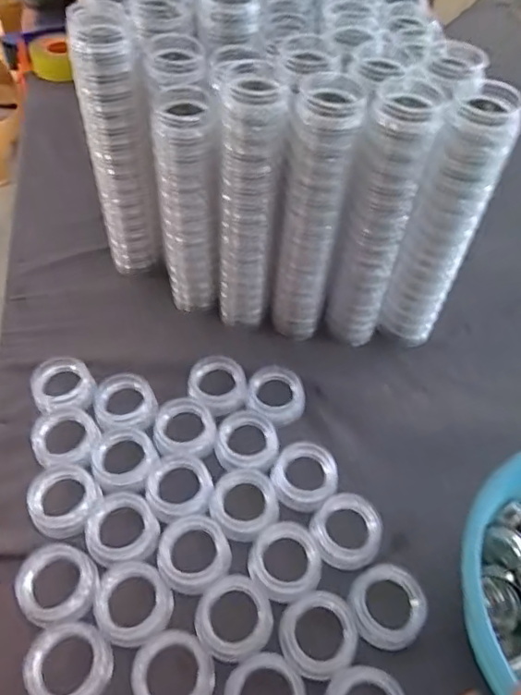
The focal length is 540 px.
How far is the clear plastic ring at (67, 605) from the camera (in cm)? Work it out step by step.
Edges: (56, 543), (56, 624)
Physical span: about 7.4 cm
Apparent span = 624 - 543 = 81 px
Distance = focal length * physical span / apparent span = 540 * 7.4 / 81 = 49.3 cm
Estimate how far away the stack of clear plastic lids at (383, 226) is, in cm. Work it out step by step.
Edges: (420, 78), (336, 338)
Physical span: about 30.5 cm
Apparent span = sqrt((420 - 336)^2 + (338 - 78)^2) = 273 px
Distance = focal length * physical span / apparent span = 540 * 30.5 / 273 = 60.3 cm
